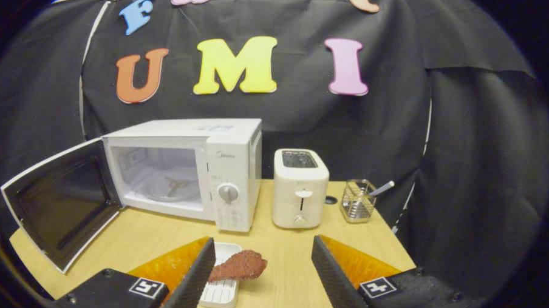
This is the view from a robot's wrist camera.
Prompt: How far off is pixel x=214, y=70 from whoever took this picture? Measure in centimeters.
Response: Approximately 75.2 cm

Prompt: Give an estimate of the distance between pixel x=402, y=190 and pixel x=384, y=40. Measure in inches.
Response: Approximately 32.2 in

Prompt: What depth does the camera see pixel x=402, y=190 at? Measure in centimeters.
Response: Approximately 80.7 cm

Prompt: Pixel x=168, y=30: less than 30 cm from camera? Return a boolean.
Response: False

